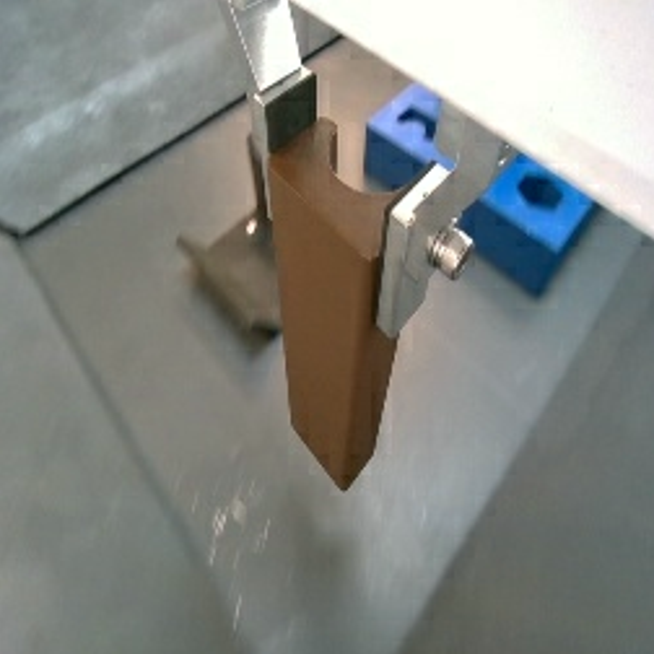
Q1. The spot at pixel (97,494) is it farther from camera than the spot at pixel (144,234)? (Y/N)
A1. N

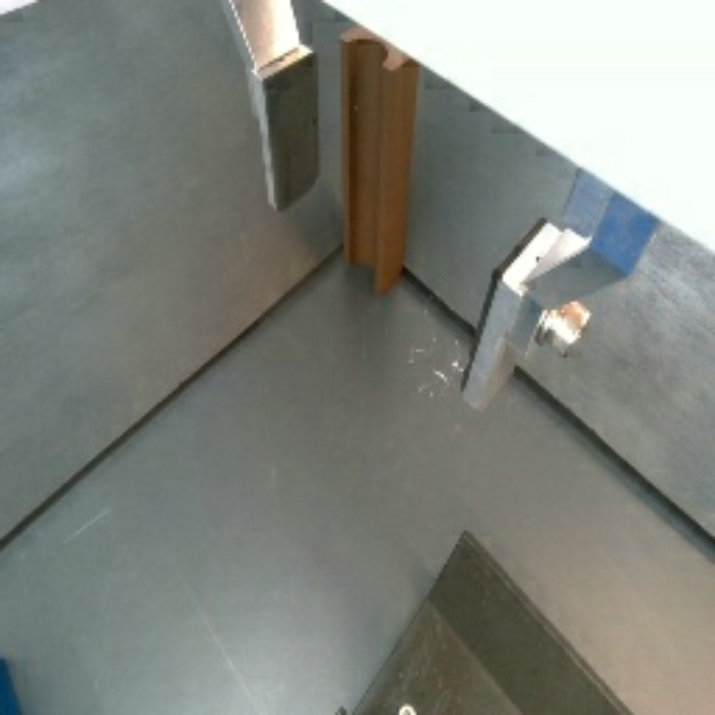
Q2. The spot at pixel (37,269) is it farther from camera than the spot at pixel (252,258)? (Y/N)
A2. N

